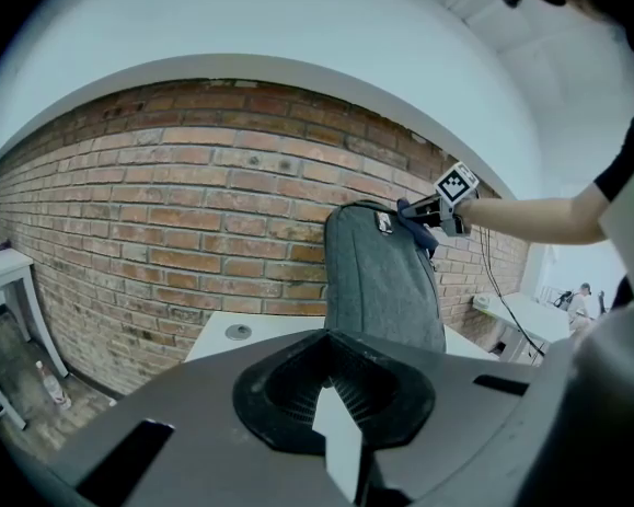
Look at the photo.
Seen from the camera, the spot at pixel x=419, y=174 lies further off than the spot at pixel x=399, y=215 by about 9.2 centimetres.
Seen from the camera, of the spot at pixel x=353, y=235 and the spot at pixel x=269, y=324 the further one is the spot at pixel x=269, y=324.
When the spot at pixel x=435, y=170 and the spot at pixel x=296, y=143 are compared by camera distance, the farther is the spot at pixel x=435, y=170.
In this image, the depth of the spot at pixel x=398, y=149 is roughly 47.6 centimetres.
